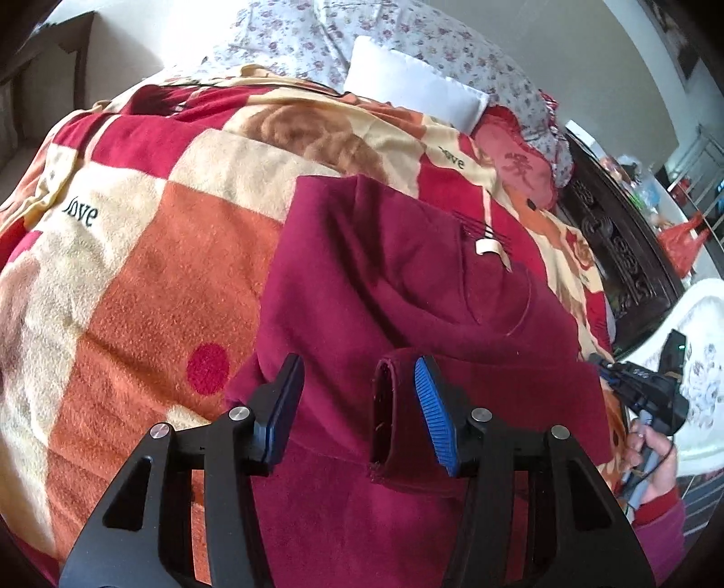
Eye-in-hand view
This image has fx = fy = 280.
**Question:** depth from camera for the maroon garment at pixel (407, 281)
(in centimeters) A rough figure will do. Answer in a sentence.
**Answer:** The camera sees the maroon garment at pixel (407, 281) at a depth of 20 cm.

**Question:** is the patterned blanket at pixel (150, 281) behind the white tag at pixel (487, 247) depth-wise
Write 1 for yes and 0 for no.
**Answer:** 0

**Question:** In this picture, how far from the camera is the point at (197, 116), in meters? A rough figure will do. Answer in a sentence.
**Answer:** The point at (197, 116) lies at roughly 0.23 m from the camera.

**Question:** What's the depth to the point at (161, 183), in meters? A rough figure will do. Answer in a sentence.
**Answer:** The distance from the camera to the point at (161, 183) is 0.17 m.

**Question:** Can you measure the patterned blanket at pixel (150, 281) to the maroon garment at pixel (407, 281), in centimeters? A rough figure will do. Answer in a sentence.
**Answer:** The actual distance between the patterned blanket at pixel (150, 281) and the maroon garment at pixel (407, 281) is close to 19 cm.

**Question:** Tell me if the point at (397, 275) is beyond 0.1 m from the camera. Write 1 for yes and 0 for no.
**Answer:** 1

